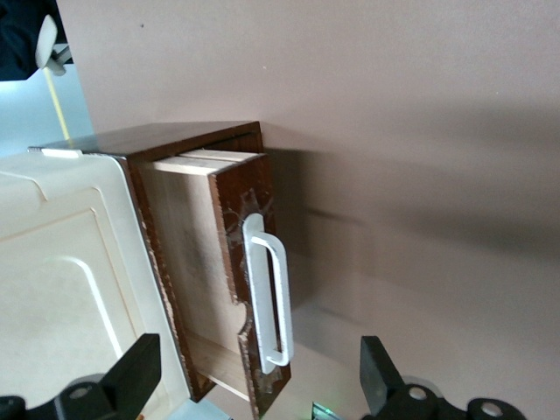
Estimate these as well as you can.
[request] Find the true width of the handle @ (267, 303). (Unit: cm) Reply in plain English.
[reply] Edge to edge, the handle @ (267, 303) spans 4.3 cm.
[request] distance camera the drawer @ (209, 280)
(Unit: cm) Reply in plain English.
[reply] The estimated depth of the drawer @ (209, 280) from the camera is 44.4 cm.
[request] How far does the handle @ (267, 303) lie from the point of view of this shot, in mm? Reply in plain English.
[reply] The z-distance from the camera to the handle @ (267, 303) is 380 mm.
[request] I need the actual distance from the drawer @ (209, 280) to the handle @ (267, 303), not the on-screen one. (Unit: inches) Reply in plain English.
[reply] Measured point to point, the drawer @ (209, 280) and the handle @ (267, 303) are 4.0 in apart.
